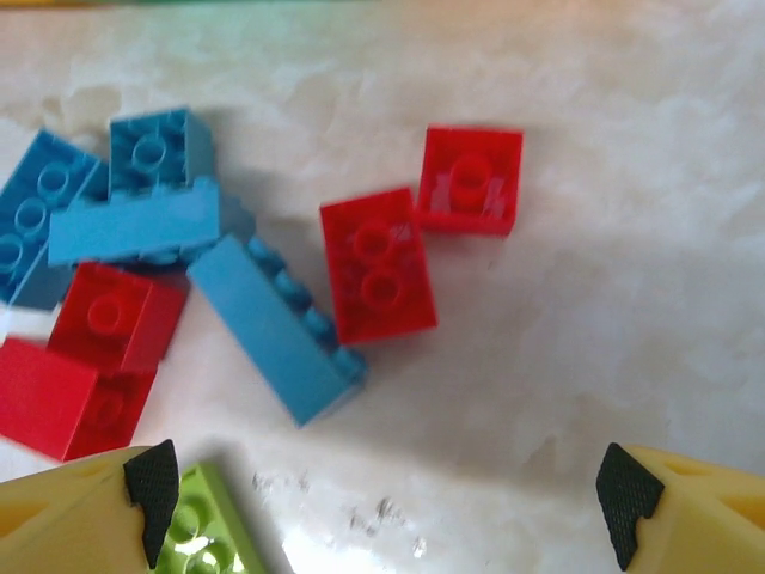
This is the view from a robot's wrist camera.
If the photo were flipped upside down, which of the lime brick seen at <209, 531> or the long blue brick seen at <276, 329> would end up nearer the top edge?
the lime brick

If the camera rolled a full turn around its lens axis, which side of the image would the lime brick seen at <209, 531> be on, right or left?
left

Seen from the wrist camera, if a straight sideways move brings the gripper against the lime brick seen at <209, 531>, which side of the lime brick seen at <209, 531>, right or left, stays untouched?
left

